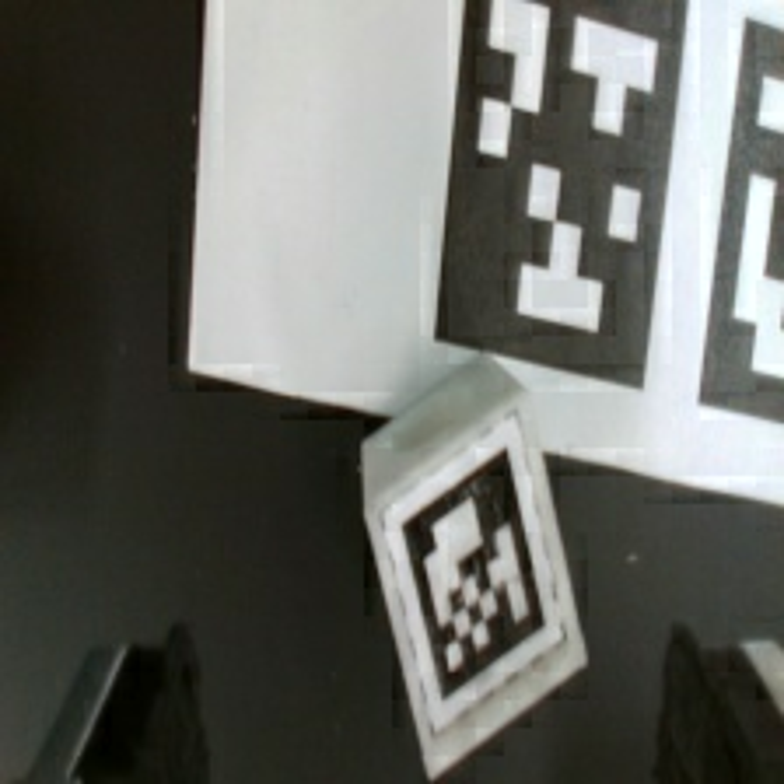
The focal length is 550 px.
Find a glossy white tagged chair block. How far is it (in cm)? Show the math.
Location: (460, 516)
Edge pixels: (385, 584), (559, 542)
Apparent span = sqrt((559 - 385)^2 + (584 - 542)^2) = 179 px
Actual span ≈ 3.0 cm
Depth = focal length * actual span / apparent span = 550 * 3.0 / 179 = 9.2 cm
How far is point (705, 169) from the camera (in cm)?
12.2
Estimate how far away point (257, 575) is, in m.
0.12
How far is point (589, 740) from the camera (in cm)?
13.3
